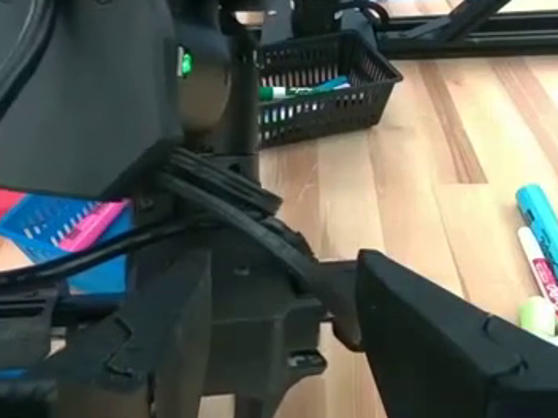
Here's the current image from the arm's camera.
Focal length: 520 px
To center the pink marker at (550, 292) on the tool axis, the gripper moves 17.5 cm right and 10.7 cm down.
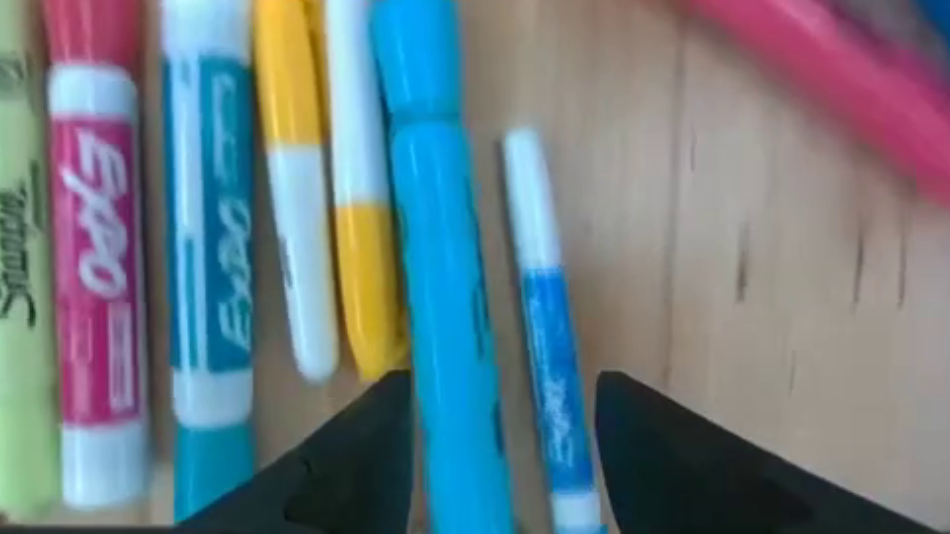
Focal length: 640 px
To center the pink highlighter at (949, 141) on the tool axis, the gripper moves 9.0 cm right and 3.8 cm up.
